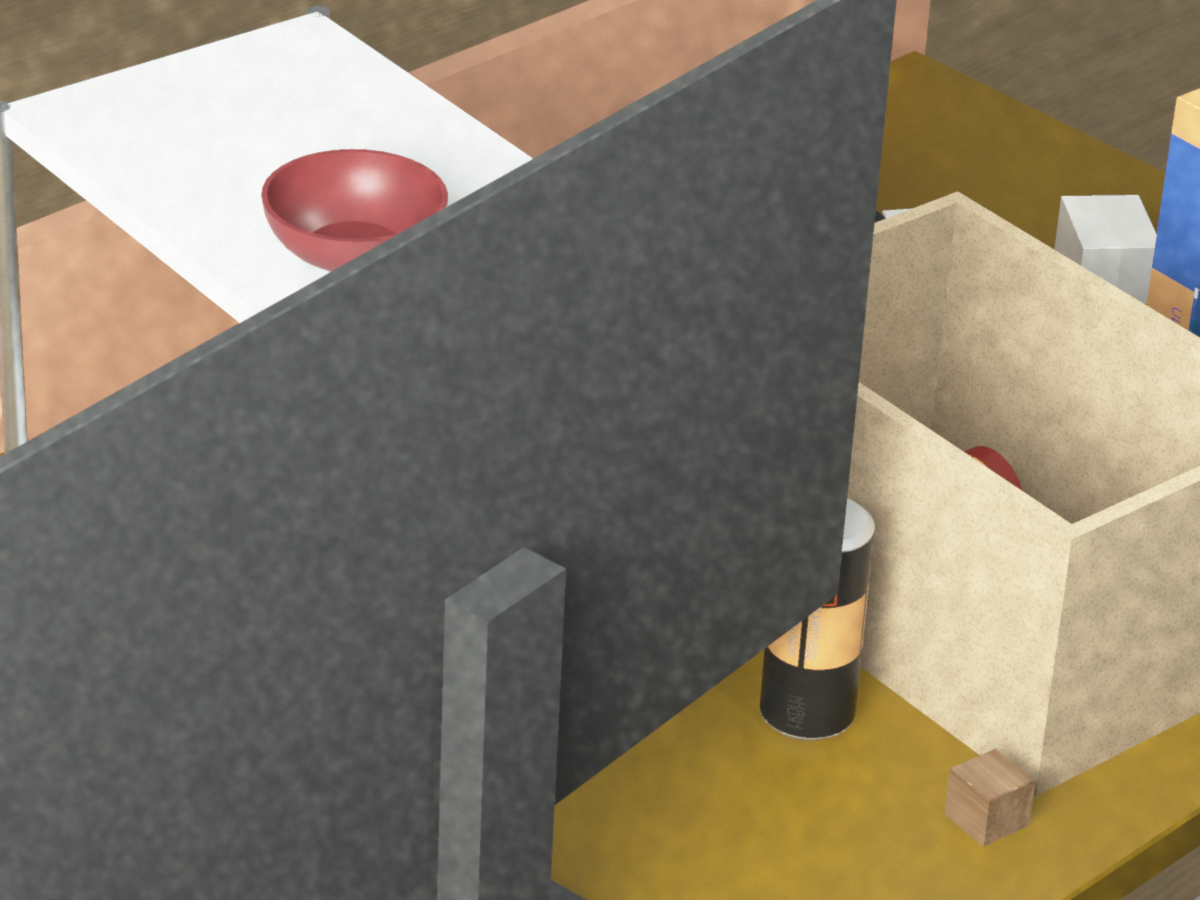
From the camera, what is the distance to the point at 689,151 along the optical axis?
1676 mm

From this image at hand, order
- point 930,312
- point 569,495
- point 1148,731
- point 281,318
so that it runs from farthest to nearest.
point 930,312
point 1148,731
point 569,495
point 281,318

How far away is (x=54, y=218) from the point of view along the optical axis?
2201 millimetres

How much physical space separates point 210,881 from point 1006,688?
0.559 m

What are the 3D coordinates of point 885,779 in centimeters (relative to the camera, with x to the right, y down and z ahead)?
(15.5, 17.9, 201.0)

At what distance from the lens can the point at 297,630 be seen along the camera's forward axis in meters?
1.572

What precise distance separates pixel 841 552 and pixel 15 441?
47.8 centimetres

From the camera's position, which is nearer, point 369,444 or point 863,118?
point 369,444

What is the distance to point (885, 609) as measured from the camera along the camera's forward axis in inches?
81.00

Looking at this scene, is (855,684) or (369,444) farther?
(855,684)

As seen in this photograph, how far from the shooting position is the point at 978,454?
7.135 feet

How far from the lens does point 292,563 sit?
1550 millimetres

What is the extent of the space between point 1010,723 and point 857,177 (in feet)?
1.157

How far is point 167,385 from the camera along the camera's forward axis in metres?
1.435

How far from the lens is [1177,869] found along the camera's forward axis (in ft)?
10.580

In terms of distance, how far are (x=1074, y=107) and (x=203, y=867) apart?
2.955 metres

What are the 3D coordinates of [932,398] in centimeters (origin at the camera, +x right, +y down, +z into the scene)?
(20.4, -3.2, 227.1)
